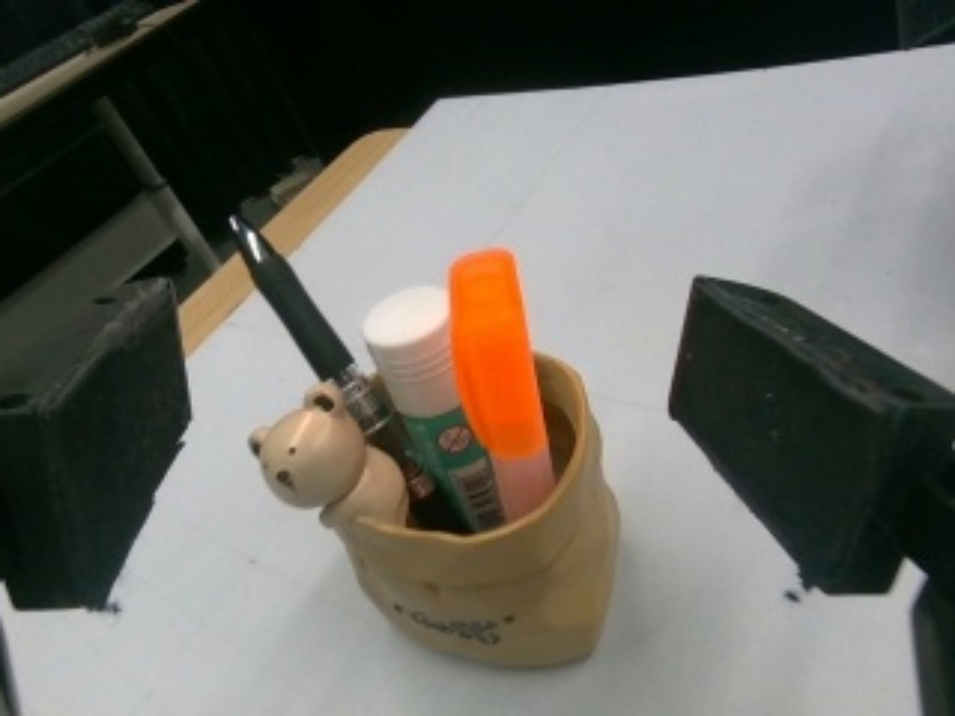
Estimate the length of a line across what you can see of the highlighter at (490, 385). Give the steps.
Actual size ≈ 1.5 cm
Endpoints: (462, 391), (535, 378)
Size in the image = √((535 − 462)² + (391 − 378)²) = 74 px
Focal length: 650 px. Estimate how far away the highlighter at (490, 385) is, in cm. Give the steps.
Depth = focal length × actual size / size in the image = 650 × 1.5 / 74 = 13.2 cm
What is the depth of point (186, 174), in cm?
207.6
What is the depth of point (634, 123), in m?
0.41
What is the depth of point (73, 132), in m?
1.55
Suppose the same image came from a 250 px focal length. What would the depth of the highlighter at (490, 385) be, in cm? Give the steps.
Depth = focal length × actual size / size in the image = 250 × 1.5 / 74 = 5.1 cm
